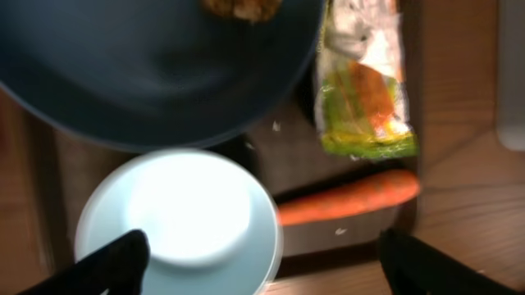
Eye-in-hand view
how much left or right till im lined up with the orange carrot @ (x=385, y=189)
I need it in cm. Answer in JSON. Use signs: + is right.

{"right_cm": 9.8}

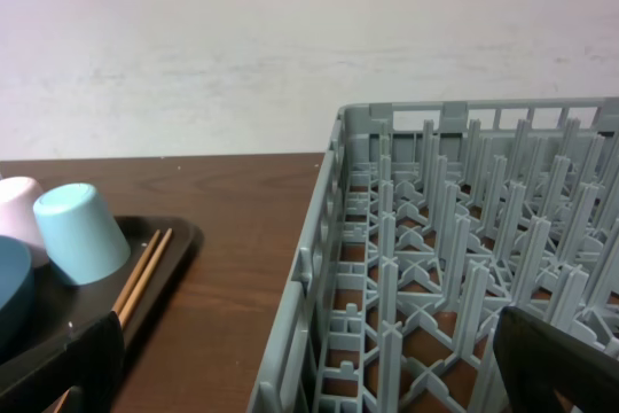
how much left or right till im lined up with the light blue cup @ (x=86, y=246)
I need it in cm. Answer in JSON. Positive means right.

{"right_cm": -21.4}

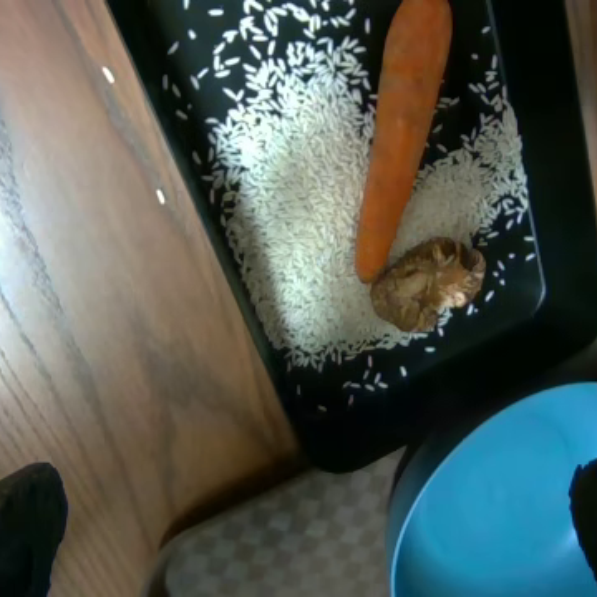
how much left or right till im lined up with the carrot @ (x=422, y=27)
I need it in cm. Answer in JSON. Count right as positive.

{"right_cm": 4.4}

